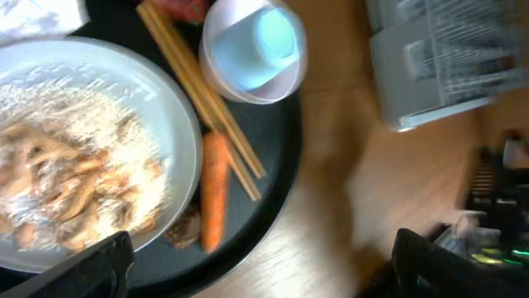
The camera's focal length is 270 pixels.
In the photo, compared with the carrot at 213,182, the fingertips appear lower.
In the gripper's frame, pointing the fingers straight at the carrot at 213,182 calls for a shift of 5.3 cm left and 7.9 cm down.
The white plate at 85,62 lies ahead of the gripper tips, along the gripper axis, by 17.3 cm.
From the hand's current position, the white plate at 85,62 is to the left.
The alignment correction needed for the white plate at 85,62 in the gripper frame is 15.9 cm left and 3.8 cm up.
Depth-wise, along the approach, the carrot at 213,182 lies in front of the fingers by 16.2 cm.
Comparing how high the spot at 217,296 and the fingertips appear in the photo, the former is lower.
